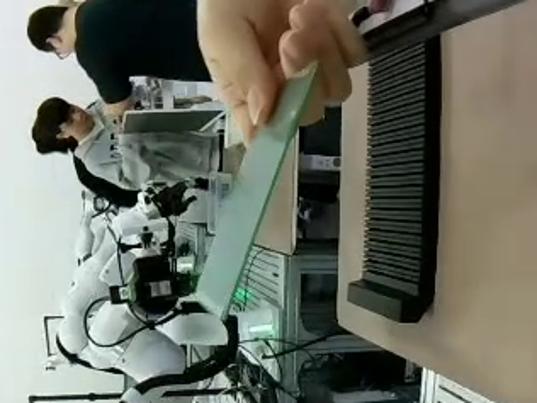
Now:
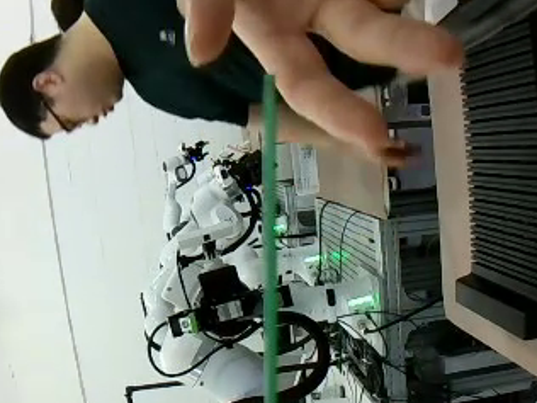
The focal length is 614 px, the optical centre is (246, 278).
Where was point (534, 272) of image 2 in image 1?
[411, 272]
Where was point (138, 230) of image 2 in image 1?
[48, 256]
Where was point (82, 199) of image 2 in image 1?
out of view
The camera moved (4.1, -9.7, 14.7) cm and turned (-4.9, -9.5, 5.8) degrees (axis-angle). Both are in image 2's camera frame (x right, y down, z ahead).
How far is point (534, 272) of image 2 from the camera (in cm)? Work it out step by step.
Match in image 1: (411, 272)
Lens distortion: too large to triangulate
Estimated depth ≈ 58.6 cm
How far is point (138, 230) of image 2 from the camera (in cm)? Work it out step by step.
Match in image 1: (48, 256)
Lens distortion: too large to triangulate
Estimated depth ≈ 508.6 cm
